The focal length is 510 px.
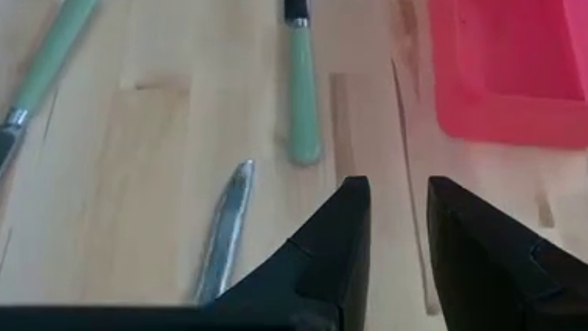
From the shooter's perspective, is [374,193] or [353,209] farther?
[374,193]

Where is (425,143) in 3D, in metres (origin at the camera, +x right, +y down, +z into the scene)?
(0.083, -0.014, 0.312)

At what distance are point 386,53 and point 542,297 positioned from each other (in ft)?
0.97

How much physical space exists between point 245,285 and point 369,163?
0.810ft

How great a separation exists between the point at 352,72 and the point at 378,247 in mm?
118

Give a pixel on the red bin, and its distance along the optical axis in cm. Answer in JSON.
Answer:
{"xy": [535, 11], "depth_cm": 35.7}

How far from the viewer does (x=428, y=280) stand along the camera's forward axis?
0.914 ft

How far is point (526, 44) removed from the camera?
1.130ft

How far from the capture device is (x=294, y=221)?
29.1 cm

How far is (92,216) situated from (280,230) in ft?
0.33

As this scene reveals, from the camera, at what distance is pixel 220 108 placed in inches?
12.55

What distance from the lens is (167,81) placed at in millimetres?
325

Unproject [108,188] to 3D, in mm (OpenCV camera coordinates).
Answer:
(-101, 12, 297)

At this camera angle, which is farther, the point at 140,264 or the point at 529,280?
the point at 140,264

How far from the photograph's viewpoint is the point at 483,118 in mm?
287

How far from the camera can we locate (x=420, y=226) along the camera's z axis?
0.29 m

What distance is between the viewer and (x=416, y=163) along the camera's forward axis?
30.6cm

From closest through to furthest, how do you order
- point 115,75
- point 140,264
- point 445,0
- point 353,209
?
point 353,209
point 140,264
point 445,0
point 115,75
